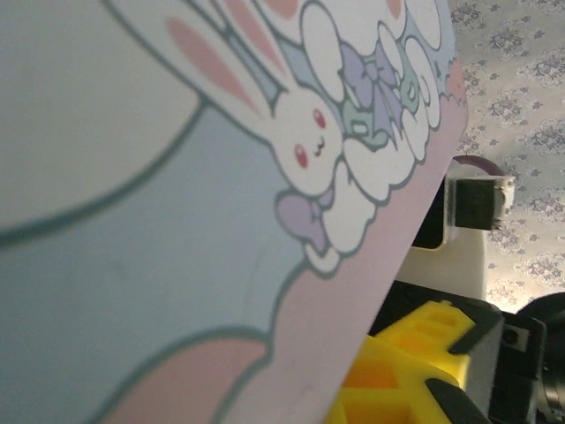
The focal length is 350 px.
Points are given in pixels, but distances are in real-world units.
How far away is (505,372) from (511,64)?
0.631 m

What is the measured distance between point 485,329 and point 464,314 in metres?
0.012

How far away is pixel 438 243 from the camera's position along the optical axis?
160mm

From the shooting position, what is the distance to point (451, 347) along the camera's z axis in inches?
4.07

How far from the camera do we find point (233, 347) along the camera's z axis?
0.138ft

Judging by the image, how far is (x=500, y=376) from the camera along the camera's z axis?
143 mm

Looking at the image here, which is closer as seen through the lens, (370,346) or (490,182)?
(370,346)

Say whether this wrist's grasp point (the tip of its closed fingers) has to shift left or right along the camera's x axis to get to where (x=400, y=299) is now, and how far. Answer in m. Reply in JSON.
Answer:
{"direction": "right", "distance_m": 0.053}

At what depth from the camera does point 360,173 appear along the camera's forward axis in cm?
6.2

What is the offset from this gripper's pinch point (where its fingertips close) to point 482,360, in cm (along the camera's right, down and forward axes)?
(6.0, 1.2, 1.5)

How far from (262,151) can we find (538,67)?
0.721 metres

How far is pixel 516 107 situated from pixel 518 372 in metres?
0.604

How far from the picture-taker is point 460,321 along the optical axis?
0.120 metres

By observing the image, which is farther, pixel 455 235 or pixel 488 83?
pixel 488 83

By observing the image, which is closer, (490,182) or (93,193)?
(93,193)

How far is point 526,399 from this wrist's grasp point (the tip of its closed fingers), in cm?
10.8

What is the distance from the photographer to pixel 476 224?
156 millimetres

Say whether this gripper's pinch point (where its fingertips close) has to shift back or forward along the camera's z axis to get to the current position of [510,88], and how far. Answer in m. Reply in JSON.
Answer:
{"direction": "forward", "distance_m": 0.508}

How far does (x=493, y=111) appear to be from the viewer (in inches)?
24.29

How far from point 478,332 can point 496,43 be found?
667 mm

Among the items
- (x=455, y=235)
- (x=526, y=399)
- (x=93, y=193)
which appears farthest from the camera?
(x=455, y=235)

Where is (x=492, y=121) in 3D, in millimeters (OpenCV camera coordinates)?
(371, -164, 619)

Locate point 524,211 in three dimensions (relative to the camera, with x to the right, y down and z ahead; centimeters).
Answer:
(42.2, -0.2, 60.8)

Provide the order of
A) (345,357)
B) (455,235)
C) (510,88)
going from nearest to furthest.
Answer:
1. (345,357)
2. (455,235)
3. (510,88)

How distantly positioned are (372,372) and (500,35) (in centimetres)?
72.2

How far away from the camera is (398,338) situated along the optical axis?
10.9cm

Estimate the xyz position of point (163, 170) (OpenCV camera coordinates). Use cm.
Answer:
(-1.4, -0.5, 3.9)
